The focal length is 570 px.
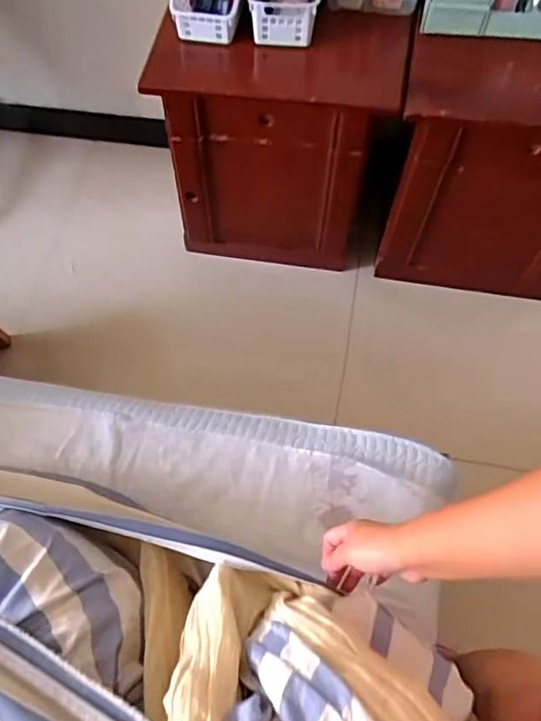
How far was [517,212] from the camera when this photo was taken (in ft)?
3.840

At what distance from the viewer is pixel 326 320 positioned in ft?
5.149

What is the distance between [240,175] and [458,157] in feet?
1.372

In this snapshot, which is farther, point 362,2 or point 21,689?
point 362,2

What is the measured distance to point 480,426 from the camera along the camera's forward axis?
145.8 cm

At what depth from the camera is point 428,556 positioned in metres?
0.490

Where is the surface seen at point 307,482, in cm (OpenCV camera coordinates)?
(5.0, 17.5, 79.9)

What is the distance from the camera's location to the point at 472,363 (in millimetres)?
1444

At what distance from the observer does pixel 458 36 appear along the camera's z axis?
42.50 inches

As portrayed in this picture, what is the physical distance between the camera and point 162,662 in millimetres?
569

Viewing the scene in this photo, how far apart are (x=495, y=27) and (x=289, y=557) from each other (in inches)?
36.75

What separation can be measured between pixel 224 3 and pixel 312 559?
954 millimetres

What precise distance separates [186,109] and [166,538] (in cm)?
81.8

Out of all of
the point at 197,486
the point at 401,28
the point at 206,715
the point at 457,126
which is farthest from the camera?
the point at 401,28

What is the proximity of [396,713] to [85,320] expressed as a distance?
1184 millimetres

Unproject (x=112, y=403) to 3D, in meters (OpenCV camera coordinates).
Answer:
(-0.244, 0.068, 0.846)

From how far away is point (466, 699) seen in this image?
20.62 inches

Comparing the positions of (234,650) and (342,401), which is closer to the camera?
(234,650)

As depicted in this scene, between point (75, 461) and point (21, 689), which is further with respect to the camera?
point (75, 461)

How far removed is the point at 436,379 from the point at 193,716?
44.64 inches

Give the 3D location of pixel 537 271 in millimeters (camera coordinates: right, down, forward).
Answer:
(560, -182, 1287)

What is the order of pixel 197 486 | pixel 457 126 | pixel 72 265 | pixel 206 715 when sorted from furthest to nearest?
pixel 72 265, pixel 457 126, pixel 197 486, pixel 206 715

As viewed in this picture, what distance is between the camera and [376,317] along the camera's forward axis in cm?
143.9
